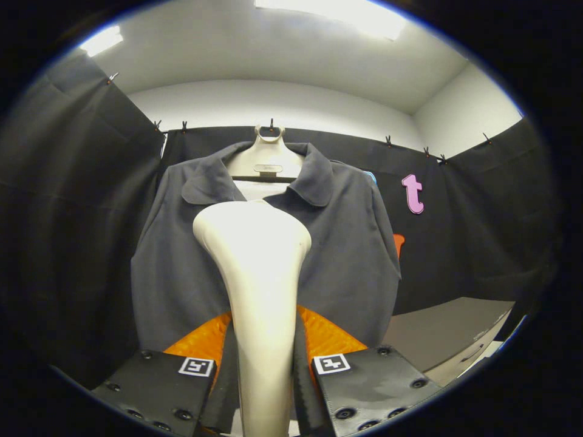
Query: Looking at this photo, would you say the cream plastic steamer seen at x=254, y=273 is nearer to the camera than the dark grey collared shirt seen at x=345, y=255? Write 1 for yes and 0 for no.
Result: 1
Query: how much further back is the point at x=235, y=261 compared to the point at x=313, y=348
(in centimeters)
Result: 3.5 cm
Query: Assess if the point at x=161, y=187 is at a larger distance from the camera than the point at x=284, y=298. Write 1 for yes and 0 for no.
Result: 1
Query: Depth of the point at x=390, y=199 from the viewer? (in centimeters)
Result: 112.7 cm
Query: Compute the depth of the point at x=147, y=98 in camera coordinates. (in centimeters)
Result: 178.2 cm
